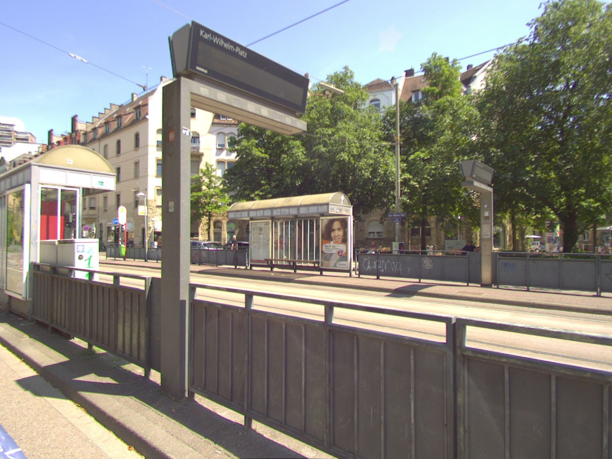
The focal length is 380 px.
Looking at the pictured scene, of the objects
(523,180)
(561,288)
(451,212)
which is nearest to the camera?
(561,288)

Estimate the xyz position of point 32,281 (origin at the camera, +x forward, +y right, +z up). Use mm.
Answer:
(5966, -4452, -827)

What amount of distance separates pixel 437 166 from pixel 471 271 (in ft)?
29.5

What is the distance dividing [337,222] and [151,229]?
114 feet

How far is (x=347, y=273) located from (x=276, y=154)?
18.6m

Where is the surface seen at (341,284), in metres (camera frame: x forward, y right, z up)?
(11.51, 1.05, -1.61)

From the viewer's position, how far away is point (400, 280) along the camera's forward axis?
41.5 ft

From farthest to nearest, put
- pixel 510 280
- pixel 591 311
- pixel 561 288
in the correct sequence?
pixel 510 280
pixel 561 288
pixel 591 311

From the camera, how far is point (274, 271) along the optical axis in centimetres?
1618

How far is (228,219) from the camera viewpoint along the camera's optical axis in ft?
149

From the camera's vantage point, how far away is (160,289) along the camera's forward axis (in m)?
11.2

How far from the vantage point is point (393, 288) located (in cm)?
1058

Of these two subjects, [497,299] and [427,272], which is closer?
[497,299]

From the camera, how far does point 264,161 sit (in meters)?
31.4

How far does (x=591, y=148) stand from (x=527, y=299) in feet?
40.9

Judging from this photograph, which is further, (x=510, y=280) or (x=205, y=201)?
(x=205, y=201)

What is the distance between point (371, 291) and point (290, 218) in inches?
204

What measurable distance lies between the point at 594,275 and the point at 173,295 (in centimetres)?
1041

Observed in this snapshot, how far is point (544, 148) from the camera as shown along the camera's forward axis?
17.8 m

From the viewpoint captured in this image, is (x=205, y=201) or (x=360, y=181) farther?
(x=205, y=201)

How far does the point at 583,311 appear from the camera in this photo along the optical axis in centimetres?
786

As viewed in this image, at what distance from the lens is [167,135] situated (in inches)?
128

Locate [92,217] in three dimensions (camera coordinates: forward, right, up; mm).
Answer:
(51360, -29623, 1694)
